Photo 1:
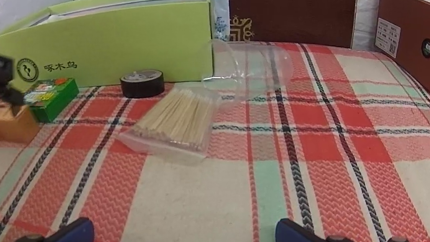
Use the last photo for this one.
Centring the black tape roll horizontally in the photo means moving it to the right.
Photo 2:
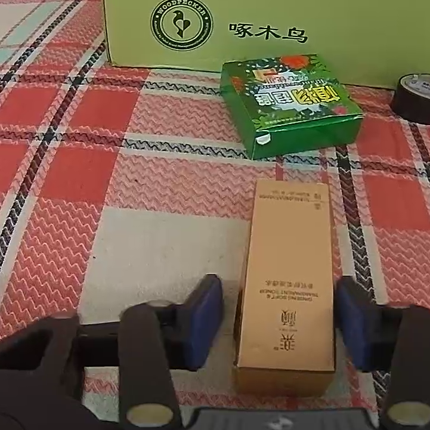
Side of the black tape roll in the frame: right.
